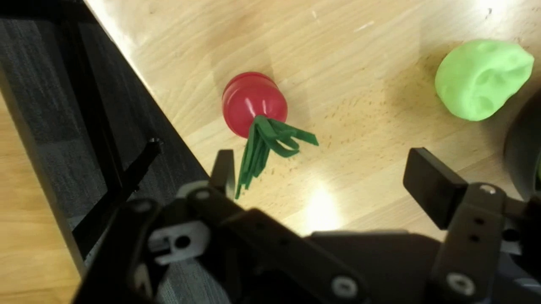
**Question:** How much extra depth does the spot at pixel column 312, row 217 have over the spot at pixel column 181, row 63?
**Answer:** About 55 mm further away.

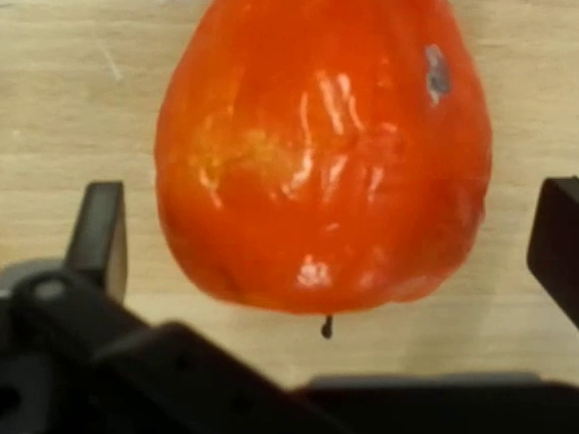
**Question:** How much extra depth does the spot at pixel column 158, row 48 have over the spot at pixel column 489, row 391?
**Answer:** About 109 mm further away.

